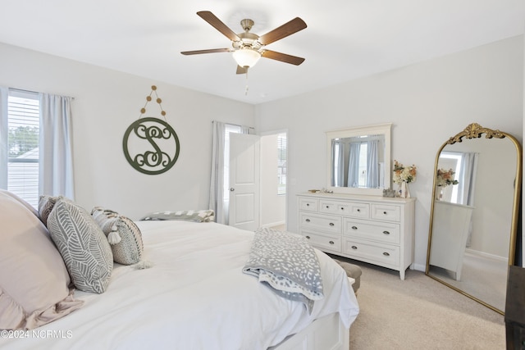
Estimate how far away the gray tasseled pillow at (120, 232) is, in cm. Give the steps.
Endpoints: (103, 208), (131, 265)
Actual size ≈ 36.2 cm
Apparent size = √((131 − 103)² + (265 − 208)²) = 64 px
Focal length ≈ 260 px
Depth = focal length × actual size ÷ apparent size = 260 × 36.2 ÷ 64 = 147.1 cm
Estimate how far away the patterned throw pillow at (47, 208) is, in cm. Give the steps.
Endpoints: (57, 196), (44, 224)
Actual size ≈ 16.1 cm
Apparent size = √((57 − 44)² + (224 − 196)²) = 31 px
Depth = focal length × actual size ÷ apparent size = 260 × 16.1 ÷ 31 = 135.0 cm
